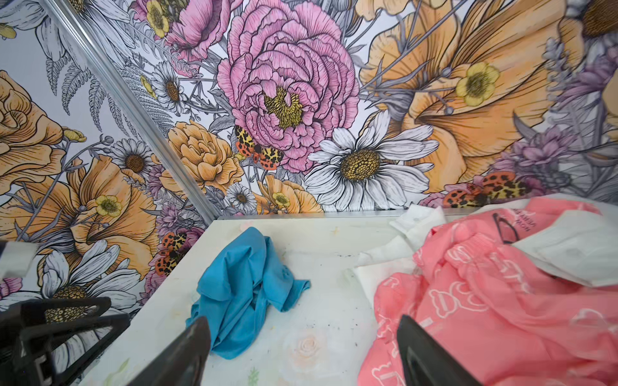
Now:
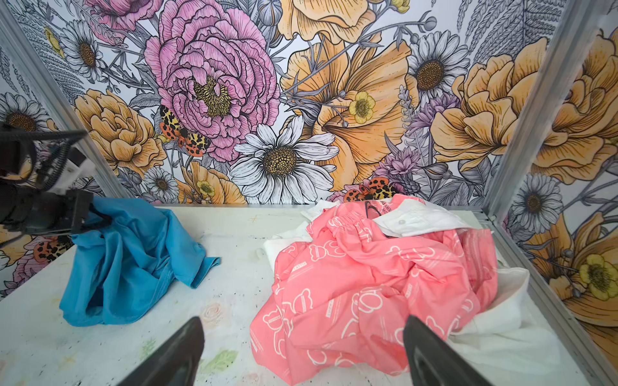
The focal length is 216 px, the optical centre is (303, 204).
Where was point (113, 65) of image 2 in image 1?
[192, 95]
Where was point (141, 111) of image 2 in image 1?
[219, 134]
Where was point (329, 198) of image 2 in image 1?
[422, 202]
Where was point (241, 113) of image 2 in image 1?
[314, 119]
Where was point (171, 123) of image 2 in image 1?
[245, 141]
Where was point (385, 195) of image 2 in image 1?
[508, 193]
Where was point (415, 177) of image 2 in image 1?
[564, 166]
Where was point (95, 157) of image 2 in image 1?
[187, 179]
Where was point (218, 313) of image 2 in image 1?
[314, 347]
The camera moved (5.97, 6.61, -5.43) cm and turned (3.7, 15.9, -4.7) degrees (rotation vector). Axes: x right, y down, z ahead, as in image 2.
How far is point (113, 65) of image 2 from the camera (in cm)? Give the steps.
Match in image 1: (192, 95)
Lens distortion: small, but non-square pixels can throw off triangulation
Depth ≈ 56.1 cm
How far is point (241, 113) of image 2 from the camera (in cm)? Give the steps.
Match in image 1: (314, 119)
Lens distortion: small
Without the rotation = (314, 119) rotated by (-3.7, -15.9, 4.7) degrees = (260, 132)
Shift in x = 260 - 241 = 19 px
Pixels from centre = 260 - 303 = -43 px
Depth = (focal length × move right - pixels from centre × move ahead) / shift = (216 × 5.97 - (-43) × (-5.43)) / 19 = (1289.52 - 233.49) / 19 = 1056.03 / 19 = 55.6 cm
